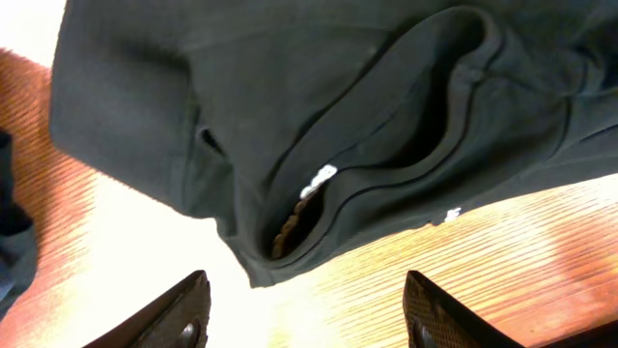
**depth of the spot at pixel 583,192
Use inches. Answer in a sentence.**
From where the picture was taken, the spot at pixel 583,192 is about 9.1 in away.

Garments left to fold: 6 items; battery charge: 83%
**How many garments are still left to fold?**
6 items

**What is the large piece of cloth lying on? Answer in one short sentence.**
The cloth is lying on a light wooden surface.

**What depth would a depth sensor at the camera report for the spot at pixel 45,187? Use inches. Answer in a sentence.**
Looking through the camera, the spot at pixel 45,187 is about 6.7 in away.

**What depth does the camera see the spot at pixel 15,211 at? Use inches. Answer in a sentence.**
The range from the camera to the spot at pixel 15,211 is 5.7 in.

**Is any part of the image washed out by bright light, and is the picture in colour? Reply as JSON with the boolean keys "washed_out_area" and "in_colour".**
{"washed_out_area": true, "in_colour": true}

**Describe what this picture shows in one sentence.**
A crumpled piece of dark fabric lies on a pale wooden surface, with the two dark tips of a gripper showing at the bottom edge.

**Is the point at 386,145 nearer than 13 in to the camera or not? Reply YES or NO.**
YES.

